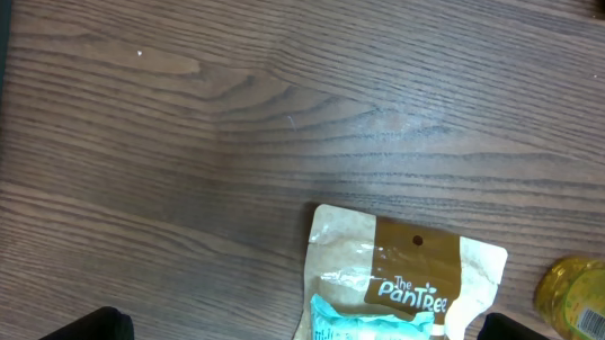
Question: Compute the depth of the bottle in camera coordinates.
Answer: 23.2 cm.

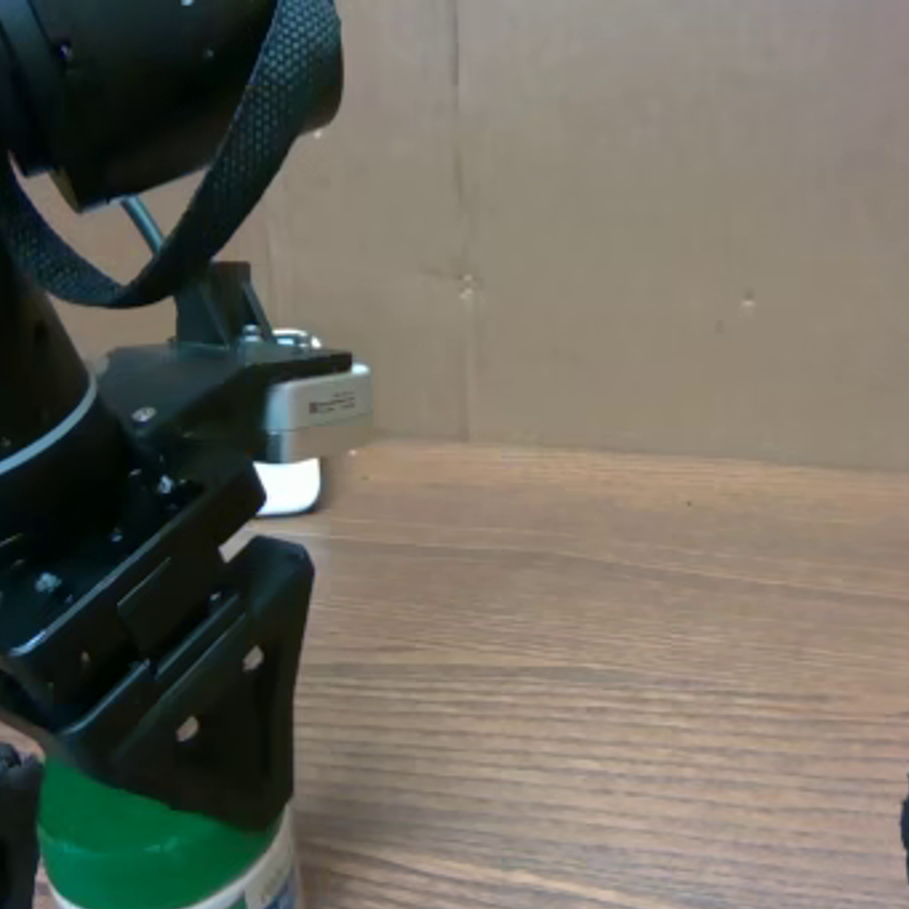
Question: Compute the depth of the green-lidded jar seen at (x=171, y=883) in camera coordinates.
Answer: 21.7 cm.

